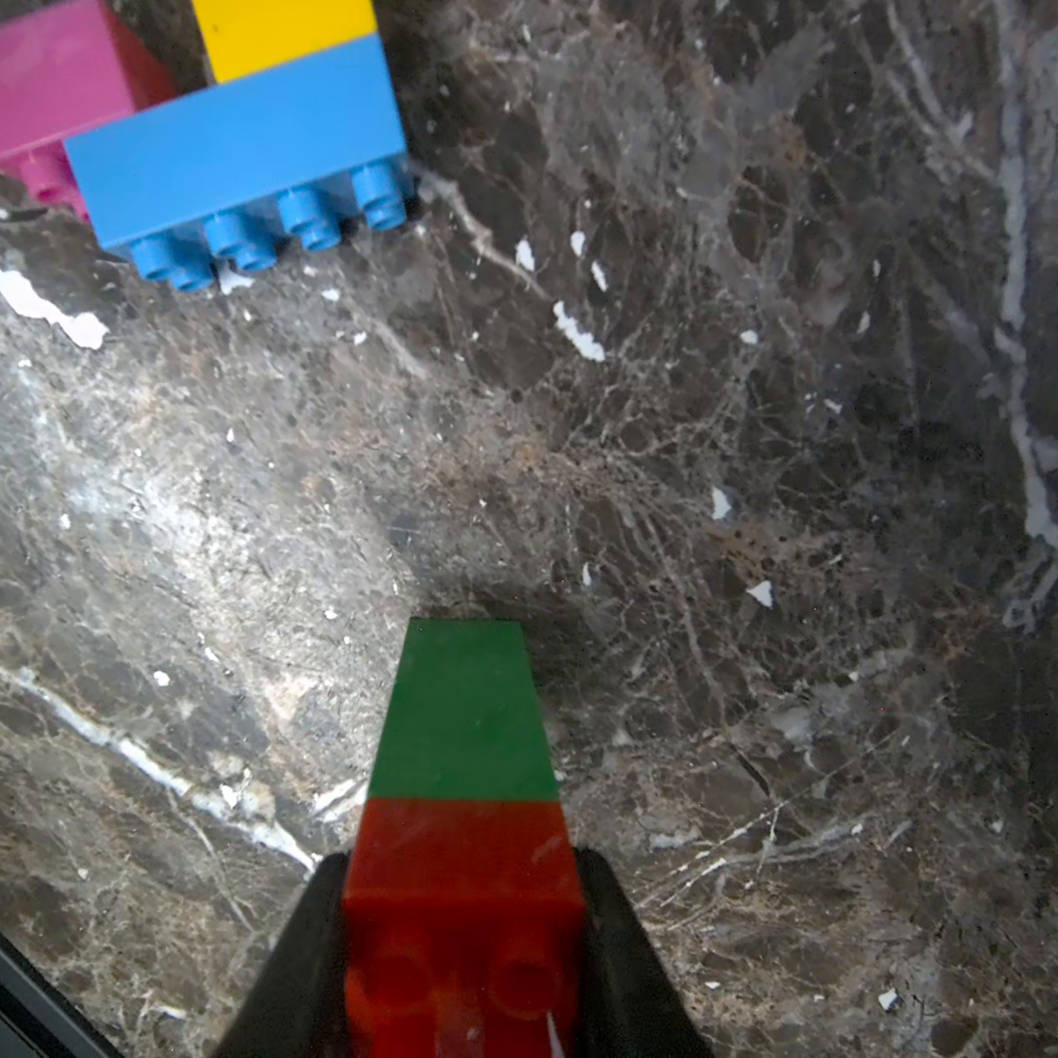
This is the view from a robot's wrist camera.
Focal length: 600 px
> I'd like the real length of the blue brick near (239, 168), please. Roughly is fine.
Around 63 millimeters
> What's farther from the viewpoint: the pink brick near (55, 73) or the red lego brick near (463, 897)?
The pink brick
